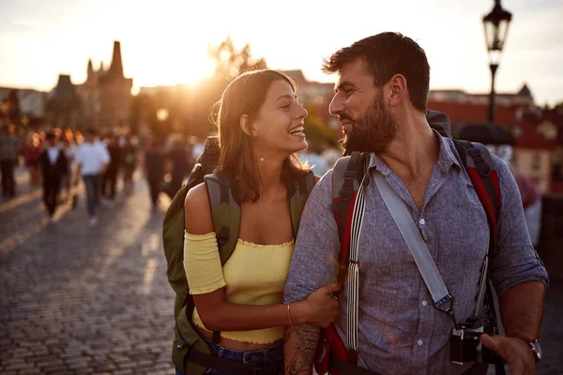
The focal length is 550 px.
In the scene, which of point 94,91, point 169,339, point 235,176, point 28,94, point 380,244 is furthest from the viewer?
point 94,91

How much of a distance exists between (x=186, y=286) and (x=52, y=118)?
20197 millimetres

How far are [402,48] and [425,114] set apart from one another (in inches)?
12.8

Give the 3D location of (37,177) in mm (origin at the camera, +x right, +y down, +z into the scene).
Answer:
(-9737, -392, 21969)

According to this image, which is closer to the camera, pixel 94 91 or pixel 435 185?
pixel 435 185

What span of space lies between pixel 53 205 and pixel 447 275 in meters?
12.3

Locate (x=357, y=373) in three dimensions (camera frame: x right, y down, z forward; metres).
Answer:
(0.29, 0.71, 2.09)

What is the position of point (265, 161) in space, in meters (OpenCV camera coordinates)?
(-0.08, -0.12, 2.65)

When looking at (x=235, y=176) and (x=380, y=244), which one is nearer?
(x=380, y=244)

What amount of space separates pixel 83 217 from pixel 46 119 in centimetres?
838

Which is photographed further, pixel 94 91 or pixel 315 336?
pixel 94 91

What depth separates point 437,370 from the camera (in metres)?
2.07

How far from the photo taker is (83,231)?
11.8 m

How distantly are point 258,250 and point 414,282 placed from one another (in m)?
0.70

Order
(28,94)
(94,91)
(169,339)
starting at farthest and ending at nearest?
(94,91) > (28,94) > (169,339)

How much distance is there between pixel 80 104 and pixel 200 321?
31.4 meters

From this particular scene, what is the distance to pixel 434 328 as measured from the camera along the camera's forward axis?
6.68 feet

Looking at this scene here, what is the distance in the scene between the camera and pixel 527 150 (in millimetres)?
63969

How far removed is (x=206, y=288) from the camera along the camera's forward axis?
2.29m

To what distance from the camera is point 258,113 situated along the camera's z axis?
2.58 meters

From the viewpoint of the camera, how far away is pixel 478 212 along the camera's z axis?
210cm

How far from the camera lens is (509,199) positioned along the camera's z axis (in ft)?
7.13

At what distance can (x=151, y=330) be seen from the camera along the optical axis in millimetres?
5730
